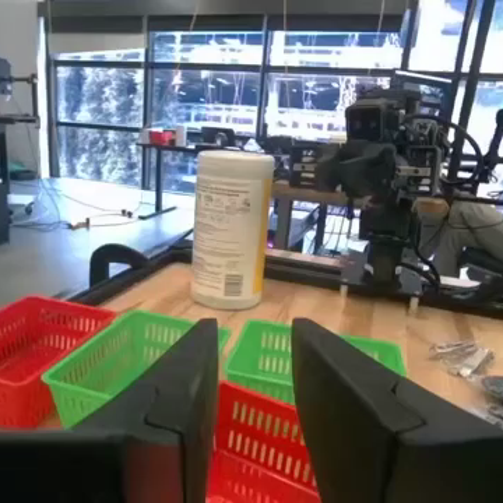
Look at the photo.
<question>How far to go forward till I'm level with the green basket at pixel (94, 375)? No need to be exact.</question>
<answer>26 cm</answer>
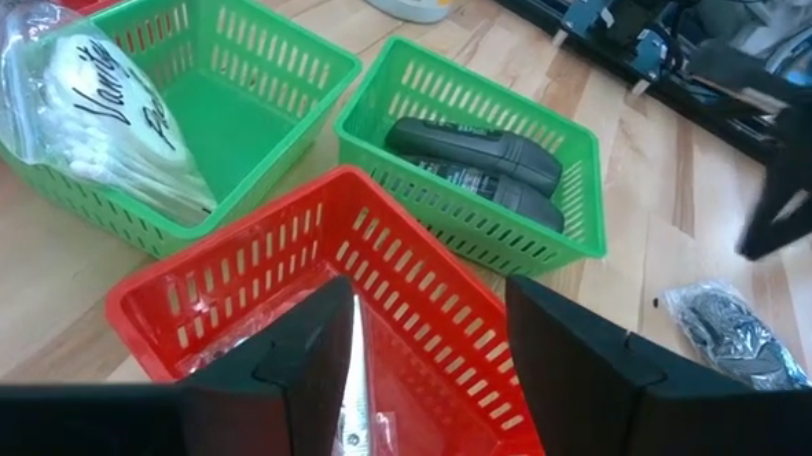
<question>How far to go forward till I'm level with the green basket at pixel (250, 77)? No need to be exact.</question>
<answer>20 cm</answer>
